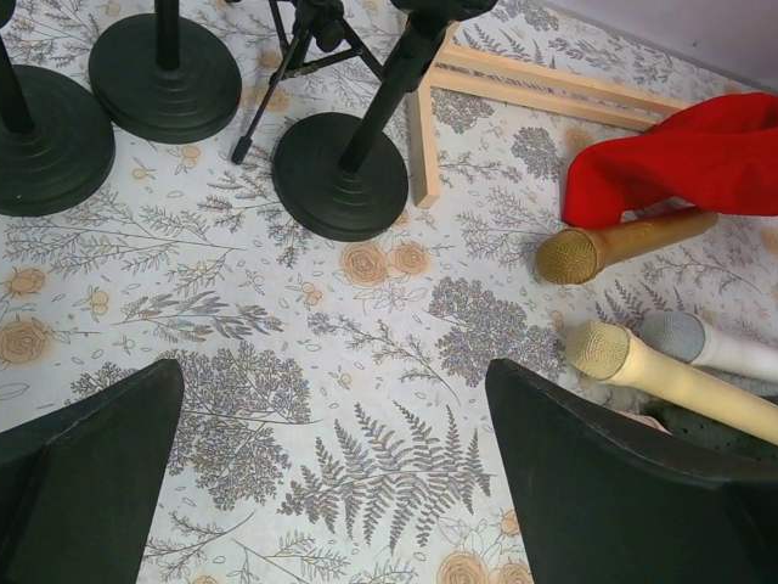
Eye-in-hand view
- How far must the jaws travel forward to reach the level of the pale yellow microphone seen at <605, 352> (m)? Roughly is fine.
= 0.15
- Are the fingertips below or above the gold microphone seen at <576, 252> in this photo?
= Below
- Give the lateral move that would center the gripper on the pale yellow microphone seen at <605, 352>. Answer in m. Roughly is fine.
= right by 0.20
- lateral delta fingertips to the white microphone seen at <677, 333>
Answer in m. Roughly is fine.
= right by 0.28
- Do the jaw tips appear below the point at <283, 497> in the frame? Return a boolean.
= False
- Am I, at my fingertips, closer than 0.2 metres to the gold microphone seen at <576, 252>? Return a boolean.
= False
